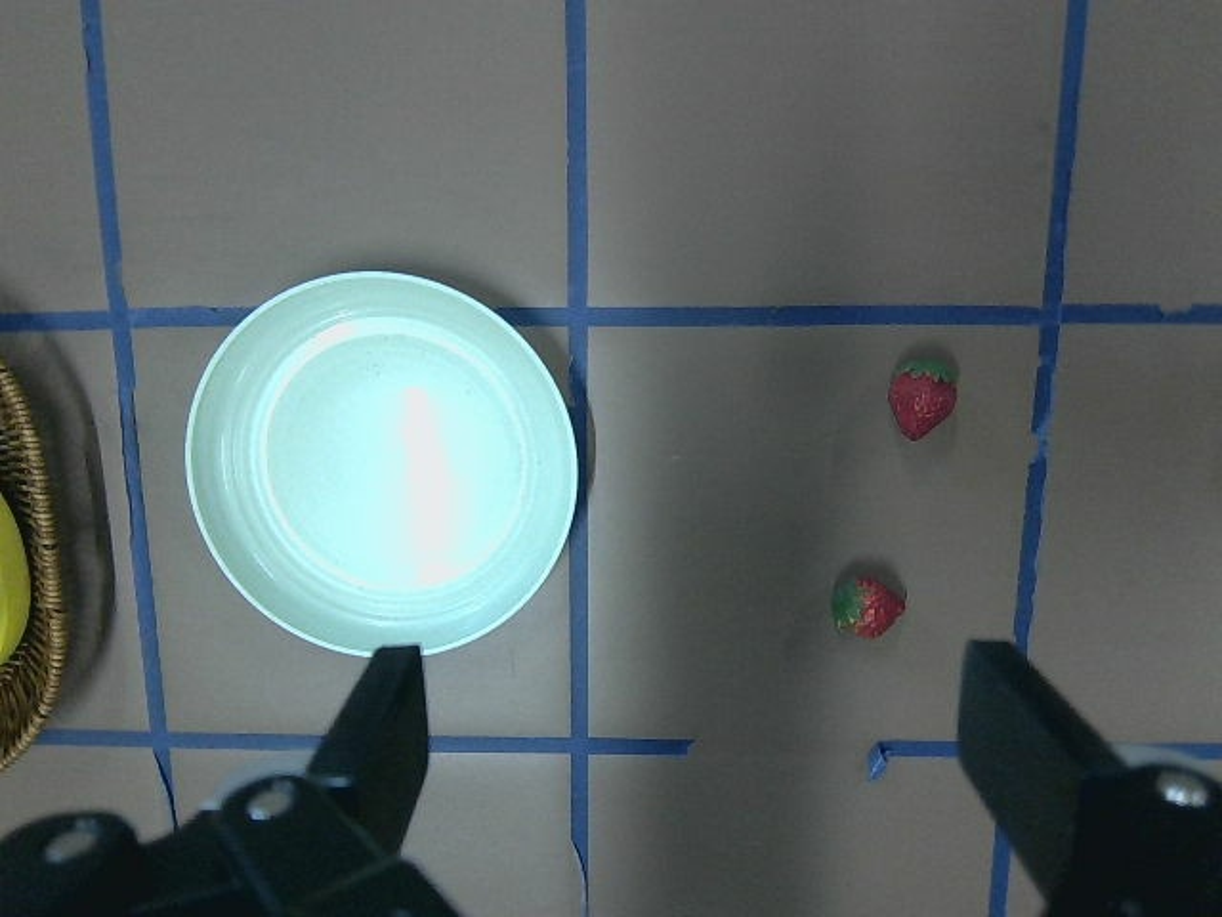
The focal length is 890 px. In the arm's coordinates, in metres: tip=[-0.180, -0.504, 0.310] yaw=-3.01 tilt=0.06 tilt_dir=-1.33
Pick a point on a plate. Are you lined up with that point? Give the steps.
Plate: pixel (382, 459)
Going straight down, the gripper lands at: (666, 441)
Error right in the image: about -0.148 m
Error up in the image: about -0.007 m
Image right, in the arm's axes = (cos(yaw), sin(yaw)) = (cos(-3.01), sin(-3.01)) = (-0.991, -0.131)
Image up, in the arm's axes = (-sin(yaw), cos(yaw)) = (0.131, -0.991)
Move = error right * image right + error up * image up = -0.148 * (-0.991, -0.131) + (-0.007) * (0.131, -0.991) = (0.146, 0.026) m
Goal = tip + move = (-0.180, -0.504) + (0.146, 0.026) = (-0.034, -0.478) m
Length of the move = sqrt(0.146^2 + 0.026^2) = 0.148 m
Lined up (within 0.02 m)? 0.148 >= 0.02, so no
